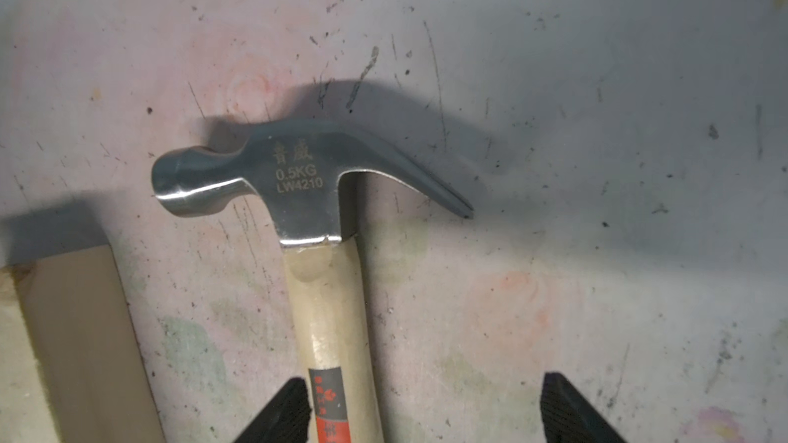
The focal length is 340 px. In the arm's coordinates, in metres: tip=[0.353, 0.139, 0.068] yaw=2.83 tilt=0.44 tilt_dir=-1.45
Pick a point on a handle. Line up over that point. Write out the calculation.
Handle: pixel (324, 279)
Spot straight below the gripper: (444, 309)
Gap right in the image ≈ -0.047 m
Gap up in the image ≈ 0.016 m
Image right, in the arm's axes = (cos(yaw), sin(yaw)) = (cos(2.83), sin(2.83)) = (-0.952, 0.307)
Image up, in the arm's axes = (-sin(yaw), cos(yaw)) = (-0.307, -0.952)
Move = gap right × image right + gap up × image up = -0.047 × (-0.952, 0.307) + 0.016 × (-0.307, -0.952) = (0.040, -0.030) m
New position = tip + move = (0.353, 0.139) + (0.040, -0.030) = (0.393, 0.109) m
Length of the move = √(0.040² + (-0.030)²) = 0.050 m
Lined up already (within 0.02 m)? 0.050 ≥ 0.02, so no
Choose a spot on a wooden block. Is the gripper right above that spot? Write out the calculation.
Wooden block: pixel (45, 407)
Spot straight below the gripper: (444, 309)
Gap right in the image ≈ -0.170 m
Gap up in the image ≈ -0.038 m
Image right, in the arm's axes = (cos(yaw), sin(yaw)) = (cos(2.83), sin(2.83)) = (-0.952, 0.307)
Image up, in the arm's axes = (-sin(yaw), cos(yaw)) = (-0.307, -0.952)
Move = gap right × image right + gap up × image up = -0.170 × (-0.952, 0.307) + (-0.038) × (-0.307, -0.952) = (0.174, -0.016) m
New position = tip + move = (0.353, 0.139) + (0.174, -0.016) = (0.527, 0.123) m
Length of the move = √(0.174² + (-0.016)²) = 0.175 m
Lined up (within 0.02 m)? 0.175 ≥ 0.02, so no
